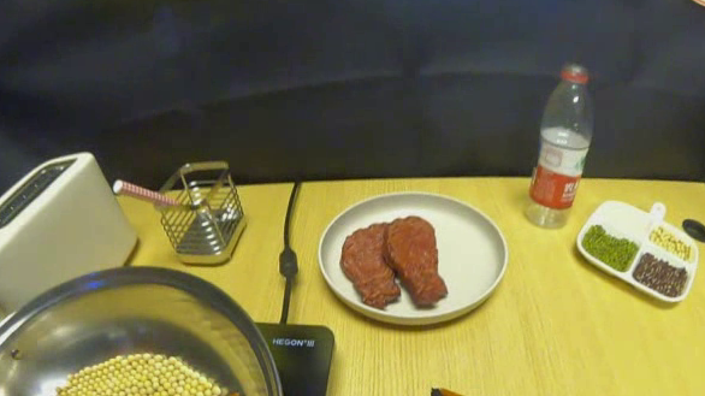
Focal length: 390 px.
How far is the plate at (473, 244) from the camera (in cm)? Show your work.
True size ~ 21.2 cm
Edge pixels: (318, 258), (507, 258)
Size in the image = 507 - 318 = 189 px
Distance = focal length * true size / size in the image = 390 * 21.2 / 189 = 43.7 cm
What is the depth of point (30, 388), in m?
0.211
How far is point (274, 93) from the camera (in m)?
0.510
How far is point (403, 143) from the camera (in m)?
0.546
